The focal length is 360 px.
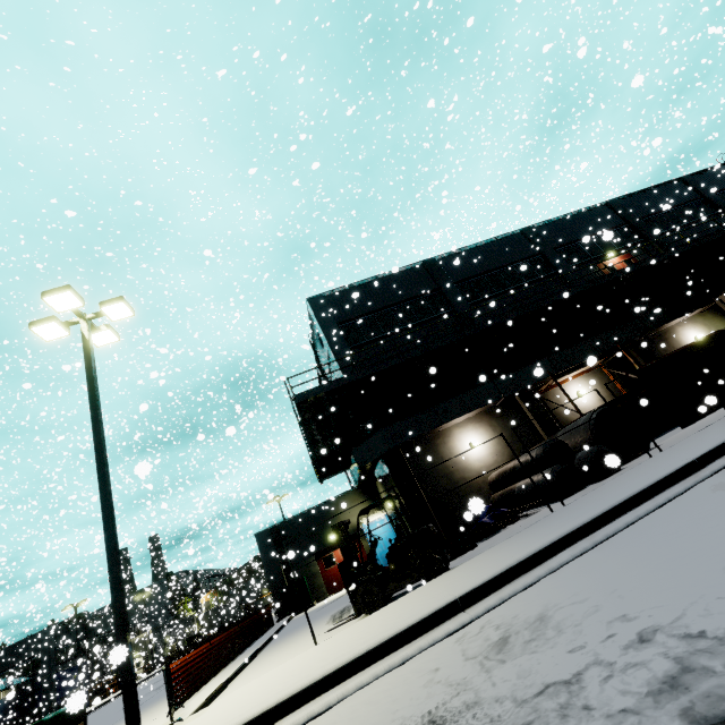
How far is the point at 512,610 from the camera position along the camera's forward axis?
4551mm

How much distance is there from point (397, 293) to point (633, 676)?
2128 cm

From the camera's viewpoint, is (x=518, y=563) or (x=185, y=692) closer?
(x=518, y=563)

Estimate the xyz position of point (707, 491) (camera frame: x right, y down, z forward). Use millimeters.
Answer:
(5025, 1873, 5281)

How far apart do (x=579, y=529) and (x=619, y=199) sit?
31.4 meters

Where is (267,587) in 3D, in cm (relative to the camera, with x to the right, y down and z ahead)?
(-1892, 4497, 7250)

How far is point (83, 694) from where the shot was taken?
353cm

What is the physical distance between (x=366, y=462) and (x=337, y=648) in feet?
37.1

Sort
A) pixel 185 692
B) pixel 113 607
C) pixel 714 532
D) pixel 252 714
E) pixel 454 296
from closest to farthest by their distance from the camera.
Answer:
pixel 714 532, pixel 252 714, pixel 113 607, pixel 185 692, pixel 454 296

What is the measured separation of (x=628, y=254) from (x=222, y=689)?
1227 inches

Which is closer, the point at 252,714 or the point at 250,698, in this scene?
the point at 252,714

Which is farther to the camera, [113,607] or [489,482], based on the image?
[489,482]

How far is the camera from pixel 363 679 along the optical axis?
14.9 ft

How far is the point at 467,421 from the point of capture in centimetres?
1873

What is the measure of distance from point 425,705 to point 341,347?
17.6 meters

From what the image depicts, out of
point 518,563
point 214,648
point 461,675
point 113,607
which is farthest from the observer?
point 214,648

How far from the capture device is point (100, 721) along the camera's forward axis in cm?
1934

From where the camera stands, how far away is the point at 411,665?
441cm

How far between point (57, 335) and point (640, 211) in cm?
3591

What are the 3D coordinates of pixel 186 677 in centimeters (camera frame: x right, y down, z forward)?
(-435, 779, 895)

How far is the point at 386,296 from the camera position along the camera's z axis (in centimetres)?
2252

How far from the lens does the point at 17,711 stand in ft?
137

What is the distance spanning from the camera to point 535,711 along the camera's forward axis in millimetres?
2441
